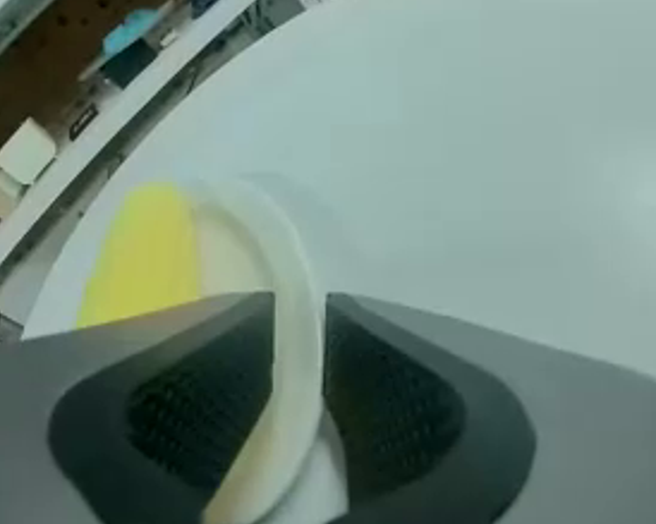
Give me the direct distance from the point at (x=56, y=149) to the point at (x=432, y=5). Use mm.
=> Approx. 1018 millimetres
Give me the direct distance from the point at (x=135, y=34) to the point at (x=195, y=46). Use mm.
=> Approx. 162 millimetres
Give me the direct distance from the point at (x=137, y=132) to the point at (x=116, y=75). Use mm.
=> Approx. 625 millimetres
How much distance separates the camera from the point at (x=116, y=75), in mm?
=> Approx. 758 millimetres
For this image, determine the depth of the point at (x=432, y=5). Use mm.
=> Approx. 183 millimetres
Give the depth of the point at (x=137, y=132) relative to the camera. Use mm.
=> Approx. 1331 millimetres
